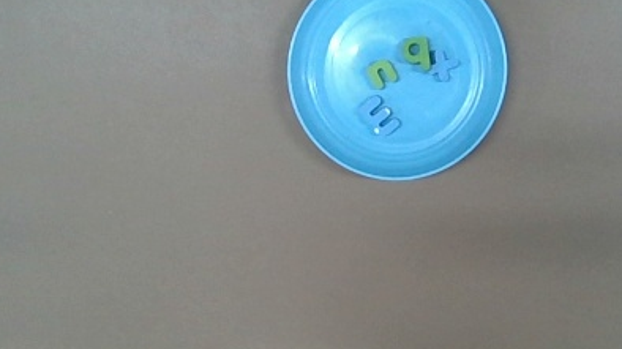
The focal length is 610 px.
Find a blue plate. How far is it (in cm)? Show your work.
Location: (340, 32)
Edge pixels: (288, 70), (507, 70)
Size in the image = 507 − 288 = 219 px
True size ≈ 20.0 cm
Distance from the camera = focal length × true size / size in the image = 610 × 20.0 / 219 = 55.7 cm
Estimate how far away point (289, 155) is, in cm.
59.7
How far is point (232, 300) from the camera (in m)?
0.623
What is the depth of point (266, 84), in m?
0.587
